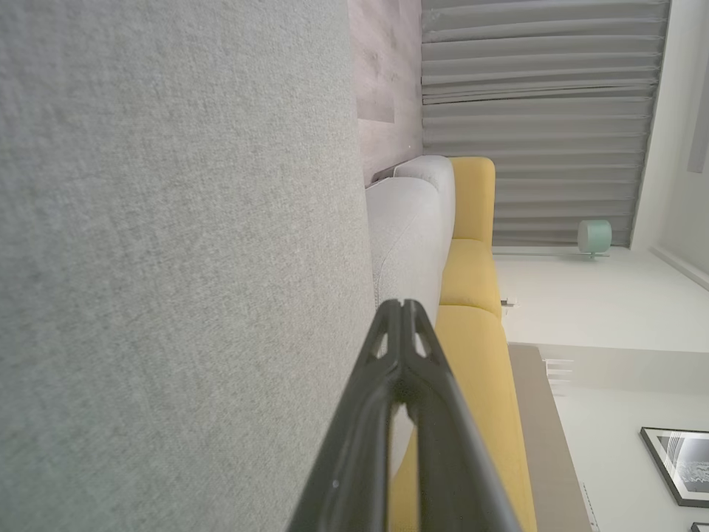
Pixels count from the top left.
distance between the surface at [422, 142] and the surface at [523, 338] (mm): 2222
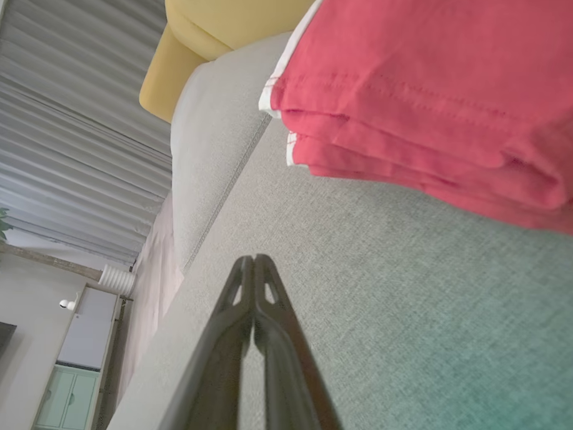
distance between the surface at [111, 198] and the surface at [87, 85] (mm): 1227
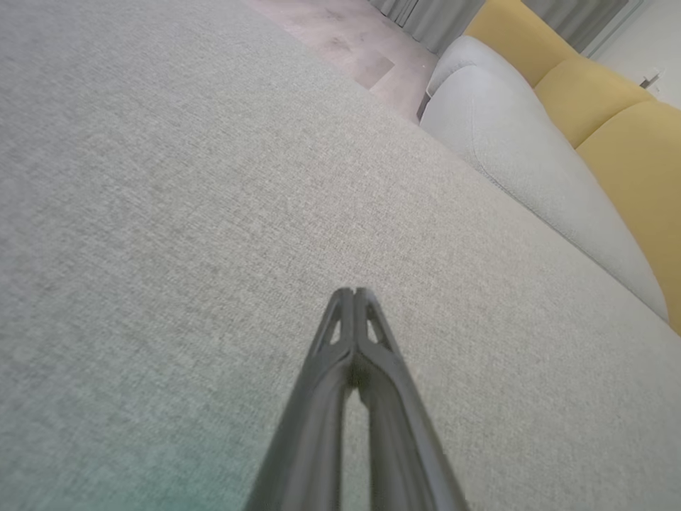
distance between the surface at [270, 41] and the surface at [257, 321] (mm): 284
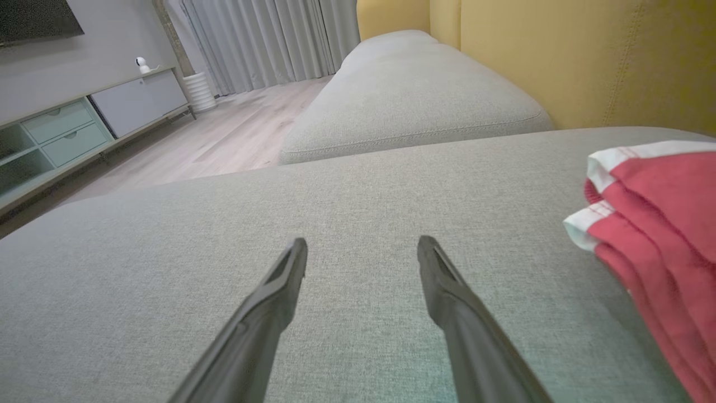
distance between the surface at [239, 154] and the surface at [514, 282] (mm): 1725
